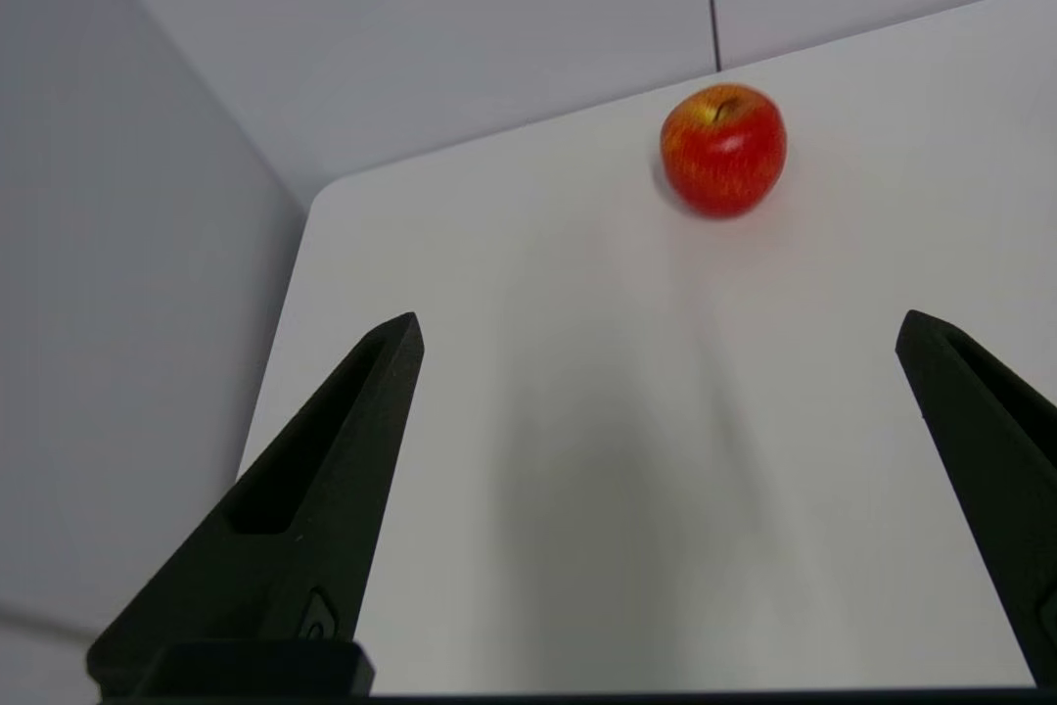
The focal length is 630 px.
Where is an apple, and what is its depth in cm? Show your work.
Location: (724, 147)
Edge pixels: (723, 83), (723, 218)
Size in pixels = 218 - 83 = 135 px
Physical size ≈ 8.4 cm
Depth = focal length · physical size / size in pixels = 630 · 8.4 / 135 = 39.2 cm
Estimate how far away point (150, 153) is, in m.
0.409
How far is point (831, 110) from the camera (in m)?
0.478
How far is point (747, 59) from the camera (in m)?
0.544
